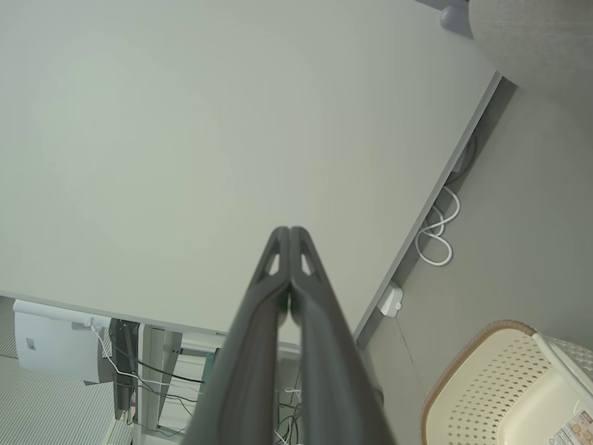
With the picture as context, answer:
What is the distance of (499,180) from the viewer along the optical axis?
0.649 m

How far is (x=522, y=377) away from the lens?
0.462 metres

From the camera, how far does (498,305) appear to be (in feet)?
1.926

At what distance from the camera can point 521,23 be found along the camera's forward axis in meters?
0.247

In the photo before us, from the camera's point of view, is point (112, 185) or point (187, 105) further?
point (112, 185)

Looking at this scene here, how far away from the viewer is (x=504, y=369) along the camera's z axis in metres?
0.457

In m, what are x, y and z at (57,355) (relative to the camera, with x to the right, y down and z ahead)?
(-0.760, 0.422, 0.924)

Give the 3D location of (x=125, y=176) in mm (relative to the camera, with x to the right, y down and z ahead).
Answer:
(-389, -105, 676)

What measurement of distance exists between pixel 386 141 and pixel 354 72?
164mm

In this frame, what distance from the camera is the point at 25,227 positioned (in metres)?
0.720

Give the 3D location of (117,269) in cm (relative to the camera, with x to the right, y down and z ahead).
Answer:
(-48.5, 12.6, 80.1)

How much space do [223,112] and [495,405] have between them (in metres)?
0.732

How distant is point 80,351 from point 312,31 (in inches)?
44.03

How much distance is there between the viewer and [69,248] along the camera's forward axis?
76.1 cm

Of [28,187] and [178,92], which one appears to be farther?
[28,187]

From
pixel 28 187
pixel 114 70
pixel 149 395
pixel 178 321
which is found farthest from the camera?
pixel 149 395

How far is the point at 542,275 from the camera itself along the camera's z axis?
20.24 inches

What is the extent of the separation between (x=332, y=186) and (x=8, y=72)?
0.702 metres

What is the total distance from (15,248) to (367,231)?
3.015 ft

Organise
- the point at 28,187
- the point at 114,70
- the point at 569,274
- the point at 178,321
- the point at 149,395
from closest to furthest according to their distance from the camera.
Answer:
the point at 569,274, the point at 114,70, the point at 28,187, the point at 178,321, the point at 149,395

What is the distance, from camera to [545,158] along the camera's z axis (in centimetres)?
55.4

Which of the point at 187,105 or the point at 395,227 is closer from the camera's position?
the point at 187,105

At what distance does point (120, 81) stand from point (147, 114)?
0.074 meters
